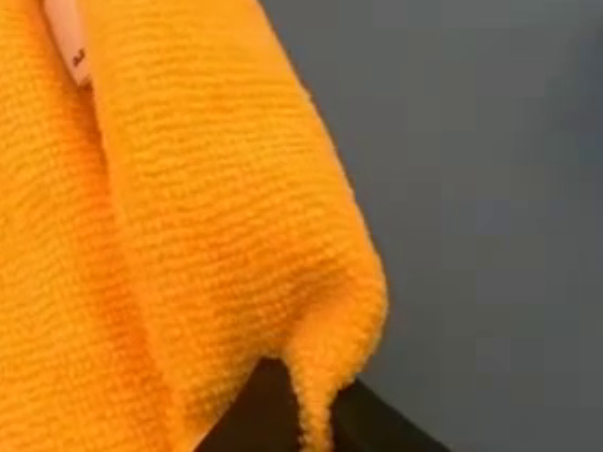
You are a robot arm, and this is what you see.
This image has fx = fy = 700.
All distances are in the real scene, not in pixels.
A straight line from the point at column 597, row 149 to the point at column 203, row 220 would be 3 in long.
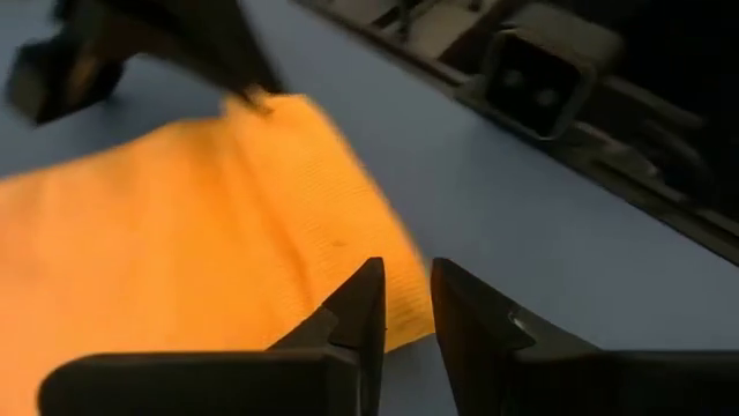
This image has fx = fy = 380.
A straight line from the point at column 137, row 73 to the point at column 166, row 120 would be 2 in long.
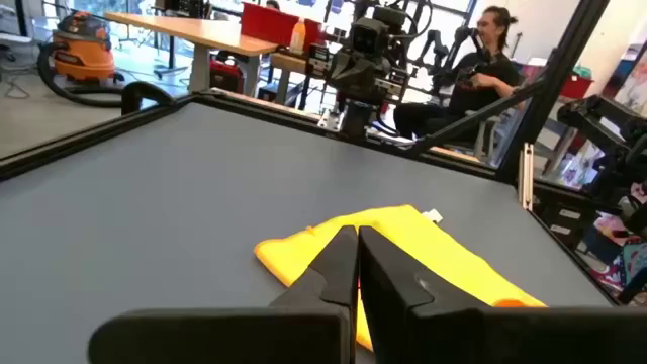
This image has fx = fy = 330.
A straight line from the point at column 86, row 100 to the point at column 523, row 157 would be 110 in long.
